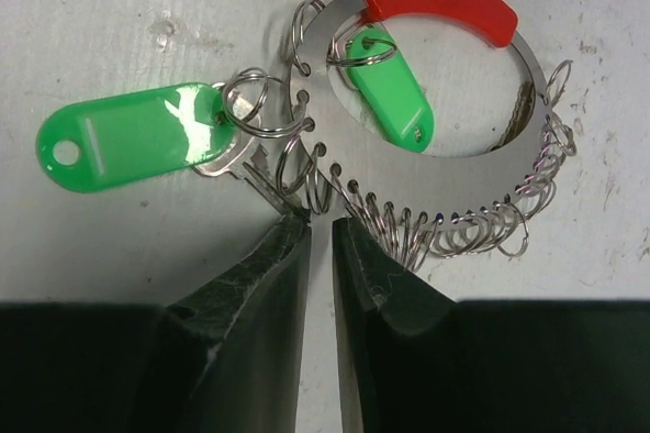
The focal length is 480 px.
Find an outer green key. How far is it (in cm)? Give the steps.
Pixel: (123, 139)
Edges: (38, 160), (220, 112)
Span in pixels = √((220 − 38)² + (160 − 112)²) = 188 px
Actual span ≈ 4.7 cm
Depth = focal length × actual span ÷ span in pixels = 480 × 4.7 ÷ 188 = 12.0 cm
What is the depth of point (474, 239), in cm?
19.8
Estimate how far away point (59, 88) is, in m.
0.115
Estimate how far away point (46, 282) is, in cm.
11.7
